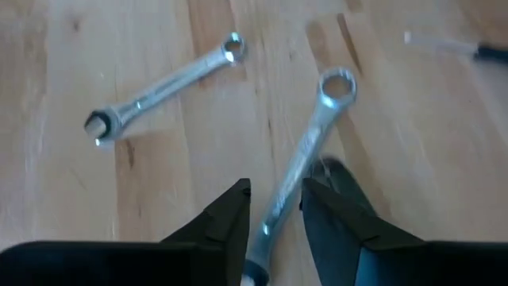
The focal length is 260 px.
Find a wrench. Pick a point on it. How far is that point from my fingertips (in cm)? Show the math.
Where the fingertips would meet: pixel (279, 190), depth: about 11.0 cm
Wrench: pixel (108, 120), depth: about 15.6 cm
Ahead = object depth - fingertip depth = 15.6 - 11.0 = 4.6 cm
Right of the fingertips: about -10.0 cm
Down from the fingertips: about -3.4 cm
Total distance = sqrt(ahead^2 + right^2 + down^2) = sqrt(4.6^2 + (-10.0)^2 + (-3.4)^2) = 11.5 cm
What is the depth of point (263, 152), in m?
0.148
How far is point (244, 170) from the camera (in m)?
0.145
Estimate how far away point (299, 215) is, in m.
0.137
